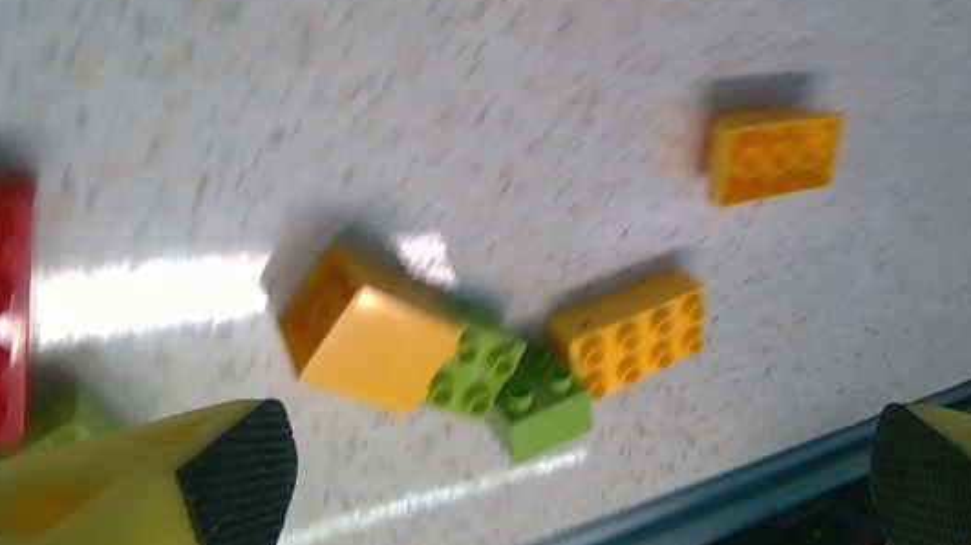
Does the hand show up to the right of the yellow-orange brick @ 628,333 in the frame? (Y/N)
N
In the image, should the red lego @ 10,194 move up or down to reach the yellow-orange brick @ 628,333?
down
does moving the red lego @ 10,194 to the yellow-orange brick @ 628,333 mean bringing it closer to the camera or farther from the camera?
farther
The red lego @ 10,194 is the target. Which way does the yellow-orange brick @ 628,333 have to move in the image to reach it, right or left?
left
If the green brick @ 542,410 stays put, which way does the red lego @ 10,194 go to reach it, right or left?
right
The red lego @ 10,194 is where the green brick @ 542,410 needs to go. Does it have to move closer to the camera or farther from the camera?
closer
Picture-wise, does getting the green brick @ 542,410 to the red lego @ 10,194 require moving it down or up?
up
